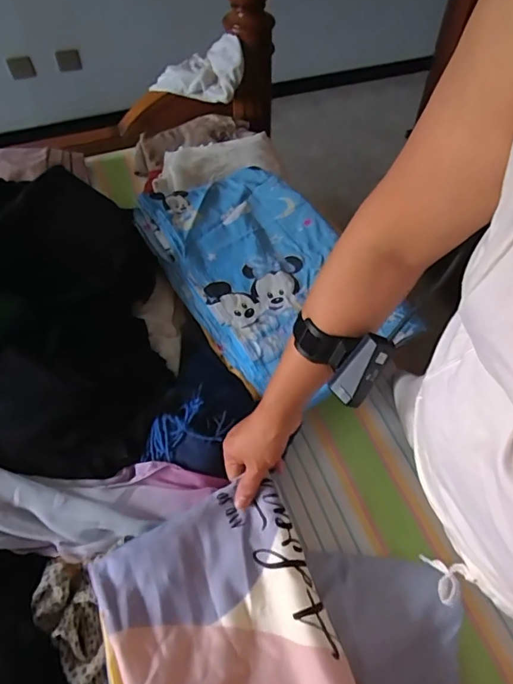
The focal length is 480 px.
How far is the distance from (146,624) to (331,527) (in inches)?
9.97

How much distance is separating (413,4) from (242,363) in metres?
1.613

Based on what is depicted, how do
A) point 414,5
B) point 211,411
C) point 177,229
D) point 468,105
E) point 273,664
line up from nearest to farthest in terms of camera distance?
point 468,105
point 273,664
point 211,411
point 177,229
point 414,5

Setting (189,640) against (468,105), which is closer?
(468,105)

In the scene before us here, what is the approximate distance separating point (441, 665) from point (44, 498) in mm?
475

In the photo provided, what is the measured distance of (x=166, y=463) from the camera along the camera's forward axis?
24.13 inches

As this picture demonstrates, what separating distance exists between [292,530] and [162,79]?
101.5 cm

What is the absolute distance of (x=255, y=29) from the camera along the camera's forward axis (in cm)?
99.7

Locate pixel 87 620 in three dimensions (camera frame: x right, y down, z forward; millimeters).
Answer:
(-188, 305, 577)

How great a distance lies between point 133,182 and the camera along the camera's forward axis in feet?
3.429

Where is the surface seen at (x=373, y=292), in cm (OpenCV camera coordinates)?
(10.4, -4.6, 42.0)

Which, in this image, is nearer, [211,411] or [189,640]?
[189,640]

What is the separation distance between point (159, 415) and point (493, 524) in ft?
1.398

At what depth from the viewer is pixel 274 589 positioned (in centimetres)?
54.0

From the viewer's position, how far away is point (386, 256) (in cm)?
39.7

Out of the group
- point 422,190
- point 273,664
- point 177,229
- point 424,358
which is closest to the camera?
point 422,190

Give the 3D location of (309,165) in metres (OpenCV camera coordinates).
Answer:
(0.251, -0.835, 2.133)

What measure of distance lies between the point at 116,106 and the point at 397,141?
1.383m

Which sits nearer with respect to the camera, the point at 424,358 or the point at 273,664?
the point at 273,664

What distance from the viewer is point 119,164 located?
3.565ft

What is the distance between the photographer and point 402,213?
0.359m

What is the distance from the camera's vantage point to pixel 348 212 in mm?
2127

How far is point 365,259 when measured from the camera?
405 millimetres
